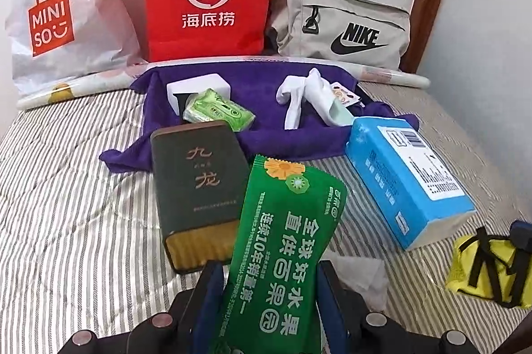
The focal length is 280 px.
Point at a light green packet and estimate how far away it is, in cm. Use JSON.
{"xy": [219, 110], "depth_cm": 30.7}
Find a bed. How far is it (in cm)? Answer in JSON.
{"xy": [48, 227], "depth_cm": 22.0}
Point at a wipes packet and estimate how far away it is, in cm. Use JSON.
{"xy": [277, 281], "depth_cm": 11.1}
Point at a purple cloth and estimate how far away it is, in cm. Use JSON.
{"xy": [255, 97], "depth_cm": 40.5}
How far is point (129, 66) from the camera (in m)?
0.381
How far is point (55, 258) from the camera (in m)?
0.201
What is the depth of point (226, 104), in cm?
31.7
